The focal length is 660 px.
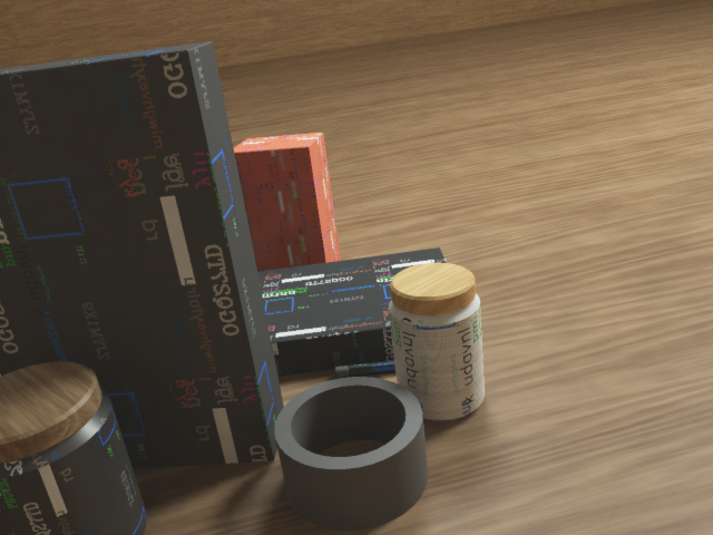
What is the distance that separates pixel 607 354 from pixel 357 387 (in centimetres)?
22.4

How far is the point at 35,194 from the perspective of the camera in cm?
39.7

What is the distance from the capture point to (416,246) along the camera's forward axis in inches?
31.98

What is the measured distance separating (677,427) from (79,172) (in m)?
0.428

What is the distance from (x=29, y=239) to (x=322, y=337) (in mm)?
246

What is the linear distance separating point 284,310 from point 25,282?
245 millimetres

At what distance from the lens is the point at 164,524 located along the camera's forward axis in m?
0.427

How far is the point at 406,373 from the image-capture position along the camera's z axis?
0.483m

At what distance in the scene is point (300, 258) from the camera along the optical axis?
0.739 metres

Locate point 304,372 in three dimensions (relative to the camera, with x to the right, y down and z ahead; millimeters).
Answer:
(-46, 93, 575)

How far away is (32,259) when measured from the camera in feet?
1.361

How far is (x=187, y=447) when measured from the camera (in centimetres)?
47.0

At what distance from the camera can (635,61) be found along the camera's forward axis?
1881 millimetres

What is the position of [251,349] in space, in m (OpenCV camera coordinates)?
(-0.070, 0.055, 0.436)

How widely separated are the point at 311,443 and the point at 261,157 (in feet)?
1.125

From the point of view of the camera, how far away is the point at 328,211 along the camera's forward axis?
29.58 inches

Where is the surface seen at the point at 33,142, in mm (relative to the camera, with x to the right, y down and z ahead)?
(-191, -74, 384)
